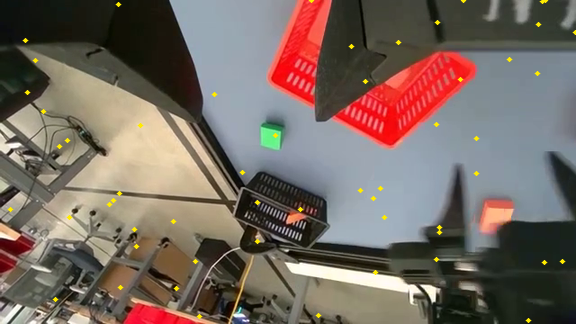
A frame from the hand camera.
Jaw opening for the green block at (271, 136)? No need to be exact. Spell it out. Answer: thirty-three millimetres
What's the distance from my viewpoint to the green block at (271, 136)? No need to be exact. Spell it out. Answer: three hundred ninety-eight millimetres
